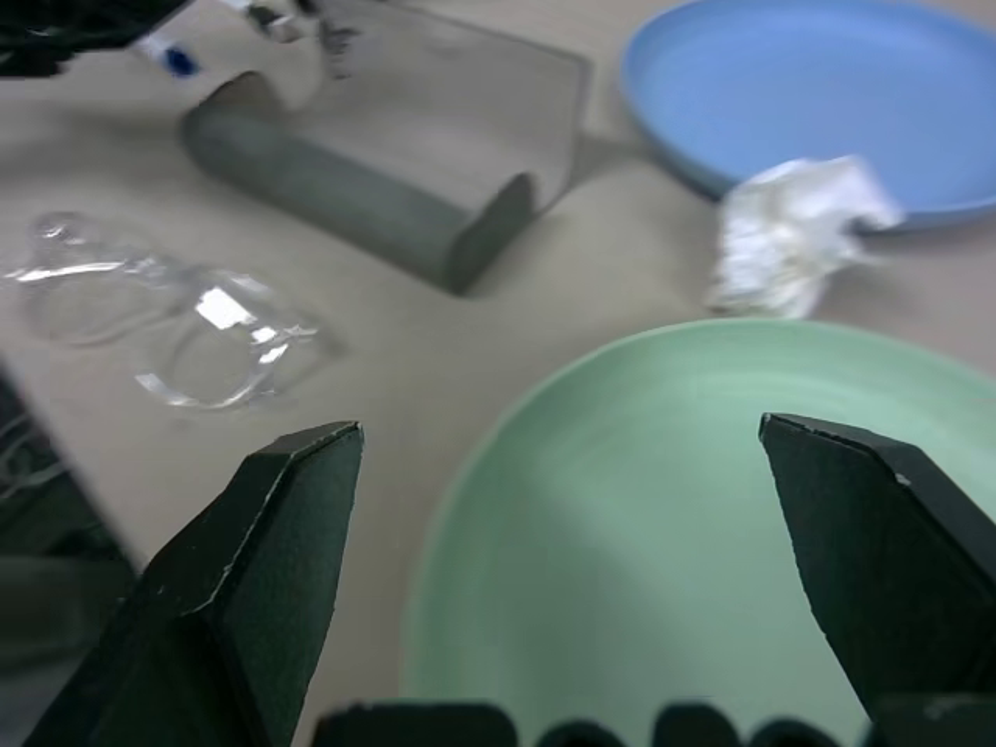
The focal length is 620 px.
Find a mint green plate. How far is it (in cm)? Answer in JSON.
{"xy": [610, 579], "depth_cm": 16.2}
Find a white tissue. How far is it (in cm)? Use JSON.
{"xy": [789, 218], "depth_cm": 18.4}
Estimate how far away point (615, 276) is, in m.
0.233
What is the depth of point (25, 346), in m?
0.220
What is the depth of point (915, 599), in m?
0.066
